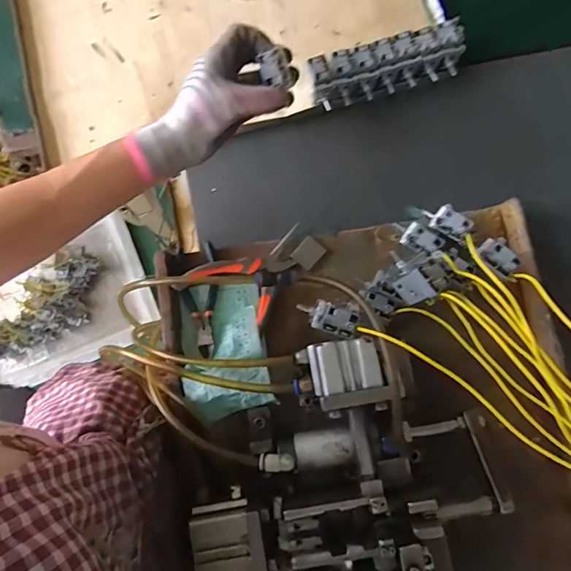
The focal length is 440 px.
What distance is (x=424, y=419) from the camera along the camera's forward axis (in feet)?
1.37

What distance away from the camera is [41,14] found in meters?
0.54

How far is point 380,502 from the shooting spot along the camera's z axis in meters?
0.36

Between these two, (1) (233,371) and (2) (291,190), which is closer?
(1) (233,371)

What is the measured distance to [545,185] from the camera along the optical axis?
0.53 metres

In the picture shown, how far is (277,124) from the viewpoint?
0.51 metres

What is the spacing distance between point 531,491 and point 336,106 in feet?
1.53

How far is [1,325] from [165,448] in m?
0.94

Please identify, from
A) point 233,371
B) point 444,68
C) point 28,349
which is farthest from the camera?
point 28,349

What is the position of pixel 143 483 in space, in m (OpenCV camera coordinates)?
(-0.126, 0.175, 0.385)

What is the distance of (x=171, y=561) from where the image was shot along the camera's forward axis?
421 millimetres

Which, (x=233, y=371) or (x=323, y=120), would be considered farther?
(x=323, y=120)

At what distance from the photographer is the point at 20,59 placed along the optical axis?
1.736 feet

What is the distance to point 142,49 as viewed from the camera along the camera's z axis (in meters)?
0.53

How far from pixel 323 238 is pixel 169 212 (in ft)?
1.92

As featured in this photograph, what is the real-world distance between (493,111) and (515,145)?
0.162 feet

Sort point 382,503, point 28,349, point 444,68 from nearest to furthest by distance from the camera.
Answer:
1. point 382,503
2. point 444,68
3. point 28,349

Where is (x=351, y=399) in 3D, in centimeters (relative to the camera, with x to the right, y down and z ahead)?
(5.6, 9.6, 36.8)

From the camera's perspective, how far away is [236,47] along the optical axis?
0.40 metres

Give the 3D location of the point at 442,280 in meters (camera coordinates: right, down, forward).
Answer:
(0.137, -0.004, 0.380)

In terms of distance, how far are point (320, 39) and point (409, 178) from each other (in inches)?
8.10

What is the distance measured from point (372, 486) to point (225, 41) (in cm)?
41.8

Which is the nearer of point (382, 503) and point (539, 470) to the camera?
point (382, 503)
